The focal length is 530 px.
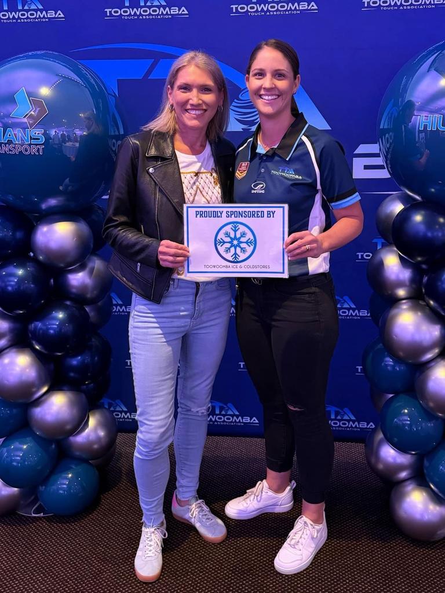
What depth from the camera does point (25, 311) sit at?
78.0 inches

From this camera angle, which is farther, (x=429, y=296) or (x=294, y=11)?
(x=294, y=11)

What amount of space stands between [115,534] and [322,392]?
1037 mm

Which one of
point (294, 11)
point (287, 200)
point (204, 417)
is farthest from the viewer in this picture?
point (294, 11)

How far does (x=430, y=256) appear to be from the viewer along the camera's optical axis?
71.5 inches

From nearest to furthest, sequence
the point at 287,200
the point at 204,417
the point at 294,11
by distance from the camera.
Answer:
the point at 287,200 → the point at 204,417 → the point at 294,11

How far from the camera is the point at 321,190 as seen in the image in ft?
5.55

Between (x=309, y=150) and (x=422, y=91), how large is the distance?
41 centimetres

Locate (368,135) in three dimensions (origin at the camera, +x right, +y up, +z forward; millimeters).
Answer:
(711, 782, 2570)

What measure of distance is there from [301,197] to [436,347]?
757 millimetres

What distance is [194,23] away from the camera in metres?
2.55

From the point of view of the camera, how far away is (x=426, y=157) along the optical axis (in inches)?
66.9

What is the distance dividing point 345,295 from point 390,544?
3.97 ft

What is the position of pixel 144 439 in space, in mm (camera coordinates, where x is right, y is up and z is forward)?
(-268, -493, 1816)

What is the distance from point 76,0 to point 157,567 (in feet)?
8.44

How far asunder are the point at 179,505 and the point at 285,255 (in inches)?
46.5

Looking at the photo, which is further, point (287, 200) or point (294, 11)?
point (294, 11)

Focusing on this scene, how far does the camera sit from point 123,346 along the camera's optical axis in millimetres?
2967

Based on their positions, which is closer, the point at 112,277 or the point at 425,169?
the point at 425,169

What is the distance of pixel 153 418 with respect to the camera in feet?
5.91

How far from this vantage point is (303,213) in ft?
5.55

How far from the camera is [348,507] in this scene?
7.54 feet

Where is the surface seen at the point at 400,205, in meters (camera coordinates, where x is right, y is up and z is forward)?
(0.68, 0.35, 2.02)
